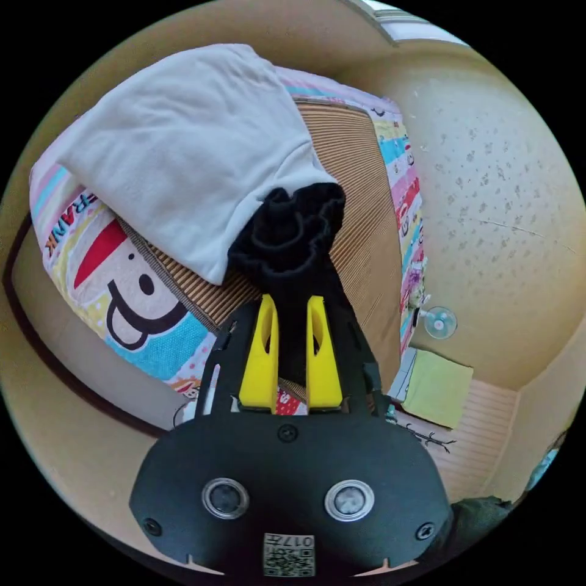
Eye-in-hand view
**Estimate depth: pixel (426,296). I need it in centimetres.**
Depth: 120.4 centimetres.

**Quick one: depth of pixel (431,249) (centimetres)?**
About 122.2 centimetres.

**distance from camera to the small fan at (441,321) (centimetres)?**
Its depth is about 137.7 centimetres.

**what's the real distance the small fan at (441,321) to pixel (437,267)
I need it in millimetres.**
Around 560 millimetres.

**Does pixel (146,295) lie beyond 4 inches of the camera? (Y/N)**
Y

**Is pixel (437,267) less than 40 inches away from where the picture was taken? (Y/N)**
N

